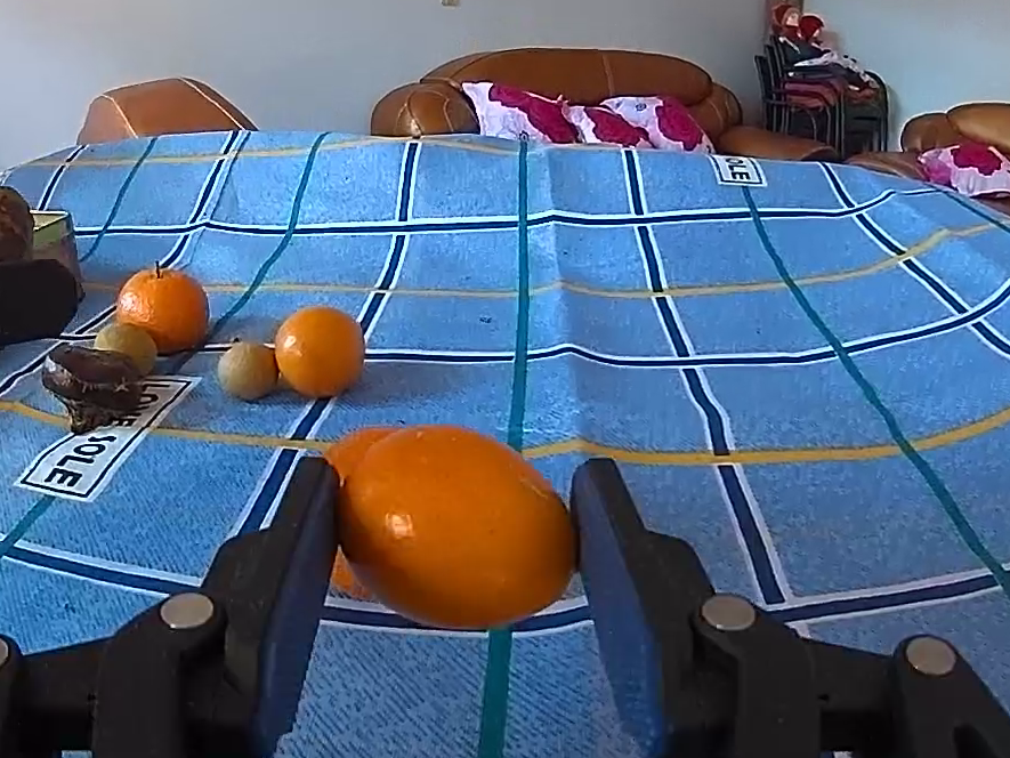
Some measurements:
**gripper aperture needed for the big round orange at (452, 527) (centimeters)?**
3.9cm

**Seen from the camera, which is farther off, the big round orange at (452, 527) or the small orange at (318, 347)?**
the small orange

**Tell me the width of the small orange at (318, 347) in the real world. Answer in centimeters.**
3.5cm

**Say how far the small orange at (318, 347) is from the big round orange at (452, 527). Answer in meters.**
0.175m

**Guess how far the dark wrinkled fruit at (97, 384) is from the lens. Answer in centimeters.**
24.1cm

